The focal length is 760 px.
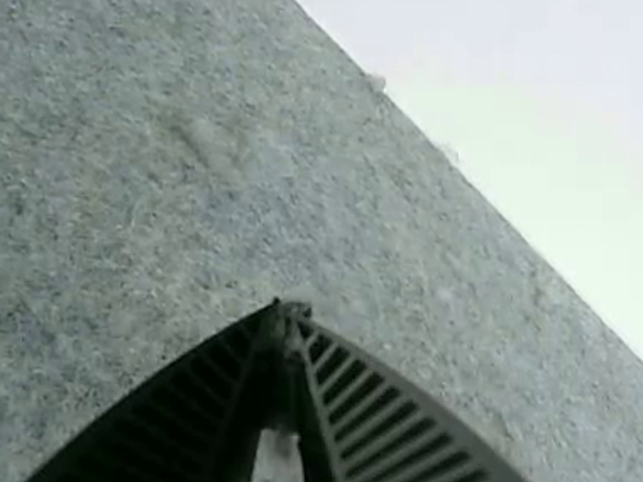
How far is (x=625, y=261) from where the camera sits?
0.471 m

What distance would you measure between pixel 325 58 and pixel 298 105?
59 millimetres

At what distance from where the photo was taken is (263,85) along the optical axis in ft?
1.209

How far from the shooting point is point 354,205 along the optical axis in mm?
367

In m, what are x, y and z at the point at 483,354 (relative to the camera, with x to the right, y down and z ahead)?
(0.078, 0.055, 0.373)

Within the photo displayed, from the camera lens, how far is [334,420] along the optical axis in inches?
4.12

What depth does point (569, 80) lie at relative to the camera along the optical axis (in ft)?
1.393

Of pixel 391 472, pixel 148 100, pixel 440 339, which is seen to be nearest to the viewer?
pixel 391 472

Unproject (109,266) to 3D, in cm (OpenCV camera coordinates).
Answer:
(-6.9, 0.8, 24.7)

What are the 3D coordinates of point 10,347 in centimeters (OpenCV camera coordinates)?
(-8.5, 2.9, 20.9)

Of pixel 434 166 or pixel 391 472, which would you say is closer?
pixel 391 472

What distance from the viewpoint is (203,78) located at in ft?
1.110

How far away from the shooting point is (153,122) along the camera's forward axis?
0.983 ft

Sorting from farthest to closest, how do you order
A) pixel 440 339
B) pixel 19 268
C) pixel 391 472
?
pixel 440 339 > pixel 19 268 > pixel 391 472

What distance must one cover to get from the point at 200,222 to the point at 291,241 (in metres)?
0.047

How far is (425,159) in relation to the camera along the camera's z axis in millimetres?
443

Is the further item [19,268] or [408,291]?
[408,291]

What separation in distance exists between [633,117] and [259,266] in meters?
0.247

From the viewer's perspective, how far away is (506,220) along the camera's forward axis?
0.474 meters

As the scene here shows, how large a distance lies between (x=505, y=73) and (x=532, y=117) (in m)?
0.031

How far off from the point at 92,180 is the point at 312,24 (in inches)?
8.57

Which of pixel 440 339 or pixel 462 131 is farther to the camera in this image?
pixel 462 131

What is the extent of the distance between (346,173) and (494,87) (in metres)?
0.119
